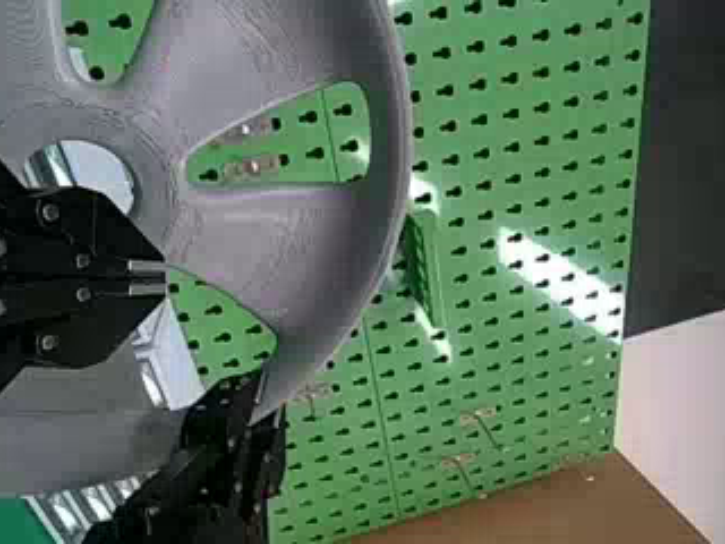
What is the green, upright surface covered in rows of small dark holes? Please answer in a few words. A green pegboard panel
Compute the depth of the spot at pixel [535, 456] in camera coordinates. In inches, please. 40.2 in
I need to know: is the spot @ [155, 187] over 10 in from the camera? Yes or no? No
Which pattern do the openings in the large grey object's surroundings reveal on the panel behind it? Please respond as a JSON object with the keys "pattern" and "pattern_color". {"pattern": "rows of small keyhole-shaped holes", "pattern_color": "black"}
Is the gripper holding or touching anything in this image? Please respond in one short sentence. The gripper appears to be in contact with a large grey wheel-like object.
